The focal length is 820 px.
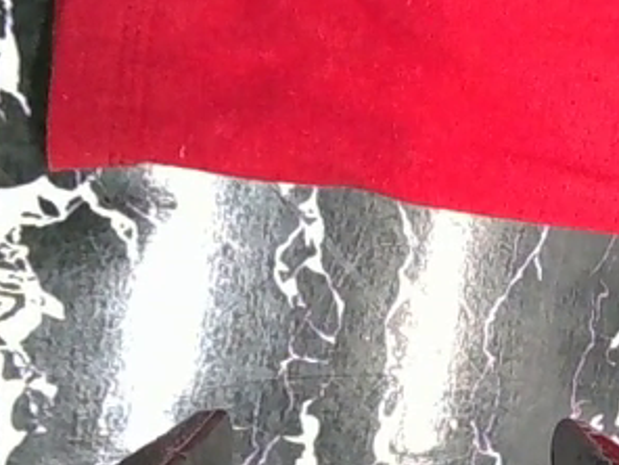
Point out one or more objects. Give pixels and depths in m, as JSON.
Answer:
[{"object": "black marbled mat", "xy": [360, 321], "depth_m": 0.300}, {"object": "red t-shirt", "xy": [569, 28], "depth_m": 0.304}]

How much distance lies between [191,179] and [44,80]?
50mm

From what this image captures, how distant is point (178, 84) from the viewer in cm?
25.1

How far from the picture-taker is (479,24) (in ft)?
0.953

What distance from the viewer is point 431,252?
305 millimetres

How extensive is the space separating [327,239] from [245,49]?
0.070m

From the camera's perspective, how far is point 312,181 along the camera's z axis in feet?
0.899

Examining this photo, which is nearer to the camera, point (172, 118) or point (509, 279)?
point (172, 118)

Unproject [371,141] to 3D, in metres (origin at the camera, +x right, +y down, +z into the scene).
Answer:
(0.021, -0.030, 0.281)

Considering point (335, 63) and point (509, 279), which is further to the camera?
point (509, 279)

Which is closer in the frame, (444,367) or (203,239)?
(203,239)

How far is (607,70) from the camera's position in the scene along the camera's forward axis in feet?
1.030

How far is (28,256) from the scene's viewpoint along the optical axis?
0.255m

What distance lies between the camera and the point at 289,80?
0.267 metres

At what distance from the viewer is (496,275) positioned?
31.8cm

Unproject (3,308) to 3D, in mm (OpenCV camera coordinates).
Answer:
(-91, 24, 255)

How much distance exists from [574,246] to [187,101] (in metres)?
0.171

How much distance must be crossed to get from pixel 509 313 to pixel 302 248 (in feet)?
0.312
